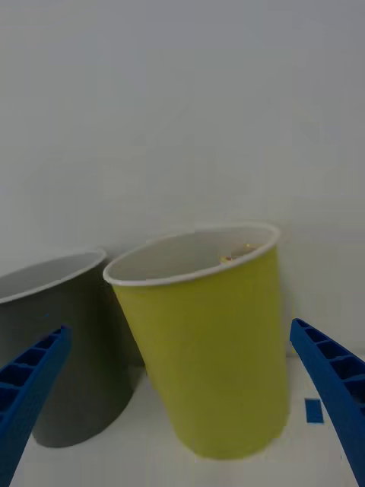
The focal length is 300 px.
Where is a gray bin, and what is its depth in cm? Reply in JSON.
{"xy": [94, 384], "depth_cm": 40.2}
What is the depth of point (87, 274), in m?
0.383
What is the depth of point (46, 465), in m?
0.386
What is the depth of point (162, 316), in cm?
28.4
